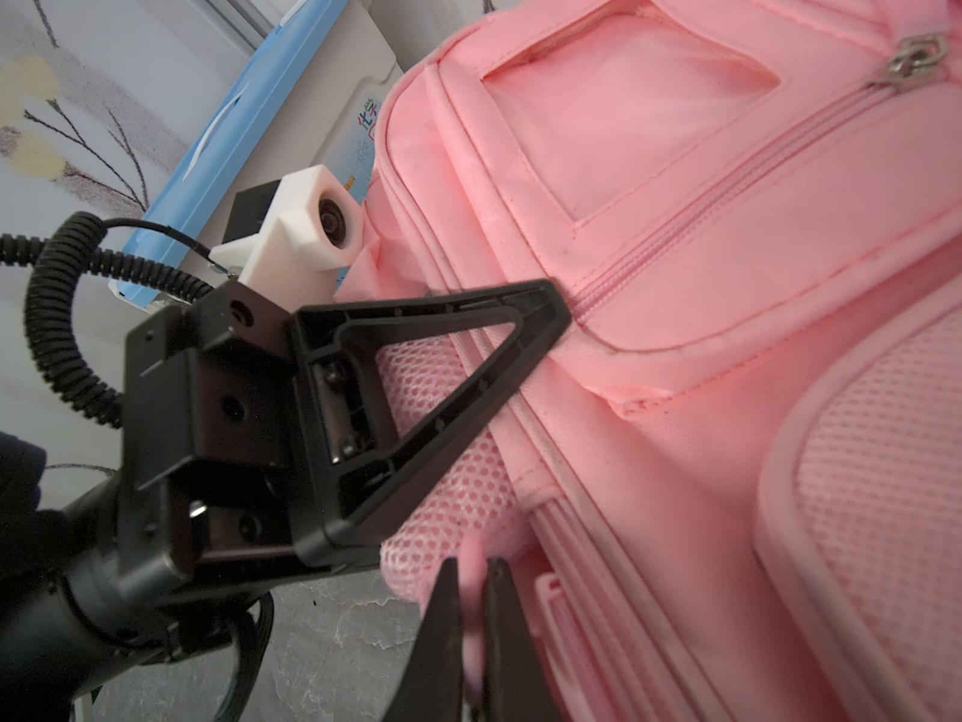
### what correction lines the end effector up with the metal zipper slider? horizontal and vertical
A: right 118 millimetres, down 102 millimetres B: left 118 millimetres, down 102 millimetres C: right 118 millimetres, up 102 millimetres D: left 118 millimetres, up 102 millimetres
C: right 118 millimetres, up 102 millimetres

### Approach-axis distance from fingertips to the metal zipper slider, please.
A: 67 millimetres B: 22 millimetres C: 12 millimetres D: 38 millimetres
A: 67 millimetres

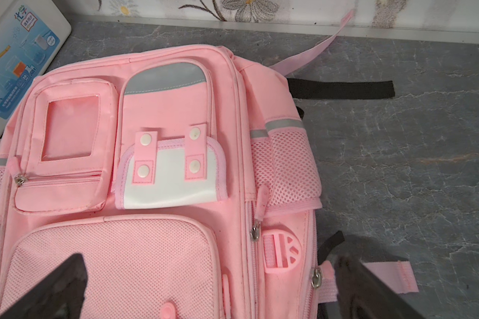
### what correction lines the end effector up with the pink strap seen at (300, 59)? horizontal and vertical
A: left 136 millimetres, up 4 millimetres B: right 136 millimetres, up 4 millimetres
B: right 136 millimetres, up 4 millimetres

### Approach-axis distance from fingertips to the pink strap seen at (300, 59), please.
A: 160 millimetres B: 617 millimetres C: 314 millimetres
C: 314 millimetres

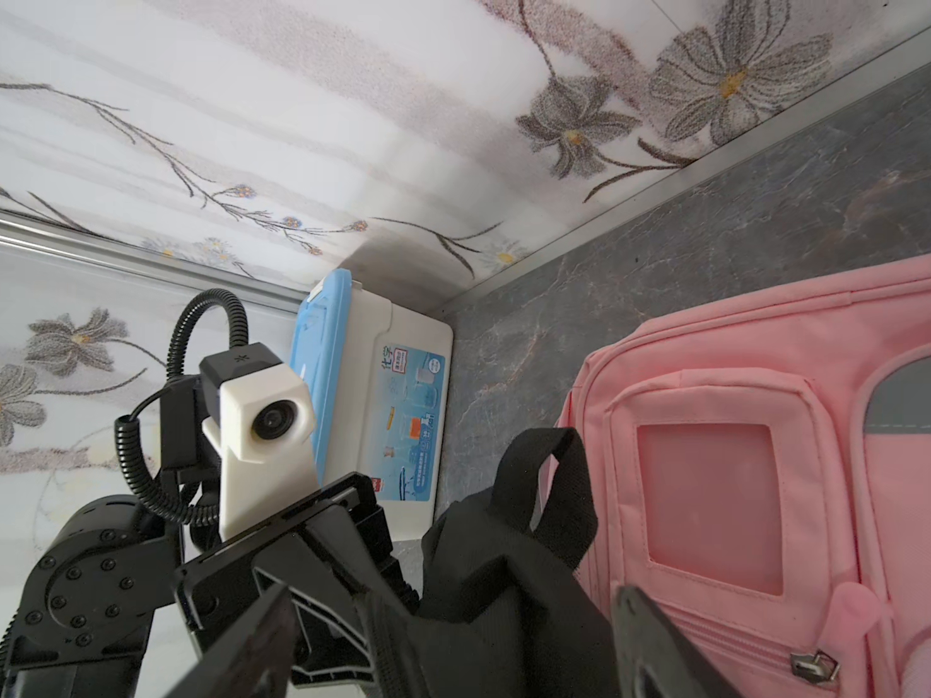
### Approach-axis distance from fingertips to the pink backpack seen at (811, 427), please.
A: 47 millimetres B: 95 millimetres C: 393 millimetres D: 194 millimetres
B: 95 millimetres

